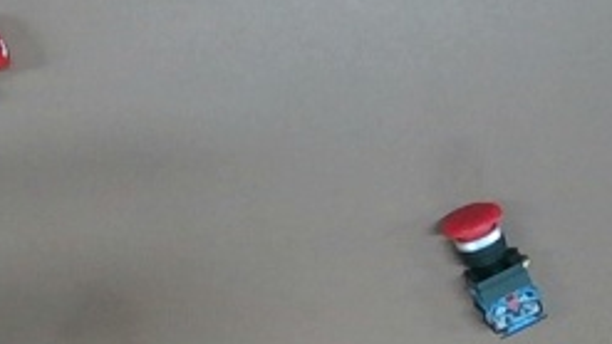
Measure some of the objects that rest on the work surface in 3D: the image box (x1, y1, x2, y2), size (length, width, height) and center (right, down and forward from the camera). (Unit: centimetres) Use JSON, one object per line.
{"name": "small toy figure", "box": [439, 203, 545, 337], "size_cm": [8.1, 3.9, 3.1], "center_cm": [11.3, 5.8, 60.3]}

